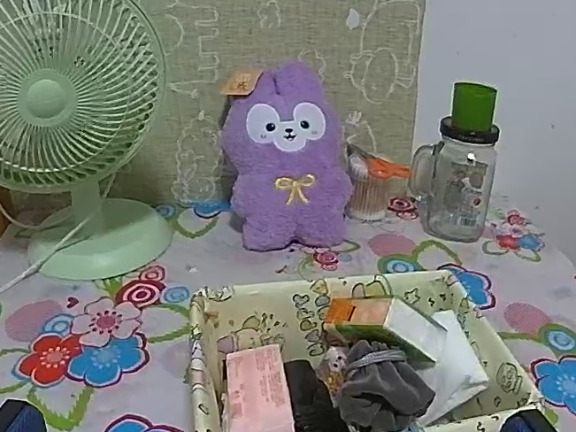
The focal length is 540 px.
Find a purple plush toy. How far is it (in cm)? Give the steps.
Location: (288, 171)
Edges: (234, 166), (342, 148)
Size in pixels = sqrt((342 - 234)^2 + (166 - 148)^2) = 109 px
Physical size ≈ 12.8 cm
Distance = focal length * physical size / size in pixels = 540 * 12.8 / 109 = 63.4 cm
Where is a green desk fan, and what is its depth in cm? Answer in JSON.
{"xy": [53, 109], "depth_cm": 43.1}
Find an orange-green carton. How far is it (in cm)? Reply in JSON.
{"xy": [359, 315], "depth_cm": 34.9}
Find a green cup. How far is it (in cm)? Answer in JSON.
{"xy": [474, 106], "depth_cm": 57.4}
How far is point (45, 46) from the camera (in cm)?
41.1
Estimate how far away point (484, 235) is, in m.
0.66
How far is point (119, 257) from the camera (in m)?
0.58
